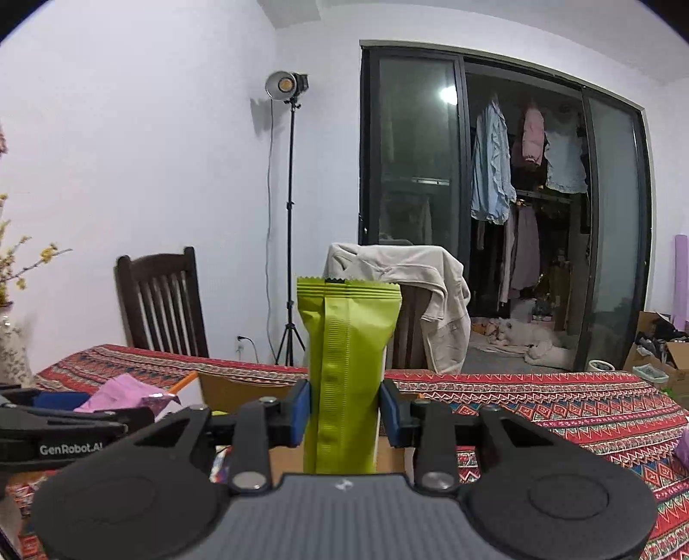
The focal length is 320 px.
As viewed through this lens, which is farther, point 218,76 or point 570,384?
point 218,76

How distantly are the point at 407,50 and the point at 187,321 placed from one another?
6.782ft

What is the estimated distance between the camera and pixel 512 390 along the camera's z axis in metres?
0.530

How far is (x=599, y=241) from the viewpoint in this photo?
1694mm

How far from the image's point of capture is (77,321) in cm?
60.4

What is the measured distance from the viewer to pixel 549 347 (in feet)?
7.630

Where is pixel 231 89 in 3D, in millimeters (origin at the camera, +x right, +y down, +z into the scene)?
(-565, -1099, 1239)

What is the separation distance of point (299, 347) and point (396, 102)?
1.673 meters

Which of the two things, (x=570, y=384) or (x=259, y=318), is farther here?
(x=259, y=318)

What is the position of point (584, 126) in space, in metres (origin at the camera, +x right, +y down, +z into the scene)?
(2.194, -1.690, 1.945)

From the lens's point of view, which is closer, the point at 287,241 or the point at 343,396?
the point at 343,396

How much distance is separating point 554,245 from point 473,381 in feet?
11.310

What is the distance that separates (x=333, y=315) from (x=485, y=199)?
251.3cm

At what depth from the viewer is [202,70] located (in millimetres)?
967

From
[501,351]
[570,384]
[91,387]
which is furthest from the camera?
[501,351]

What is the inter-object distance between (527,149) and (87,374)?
285.2 centimetres

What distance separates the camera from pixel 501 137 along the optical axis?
2064mm

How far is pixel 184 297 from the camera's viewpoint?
3.520 feet

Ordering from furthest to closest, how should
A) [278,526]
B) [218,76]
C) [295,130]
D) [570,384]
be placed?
[295,130] > [218,76] > [570,384] > [278,526]

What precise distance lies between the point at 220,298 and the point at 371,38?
1.883 m

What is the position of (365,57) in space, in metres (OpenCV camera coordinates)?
(0.133, -1.664, 1.615)

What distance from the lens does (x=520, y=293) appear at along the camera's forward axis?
3195 mm

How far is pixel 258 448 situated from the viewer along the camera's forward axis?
0.069 m
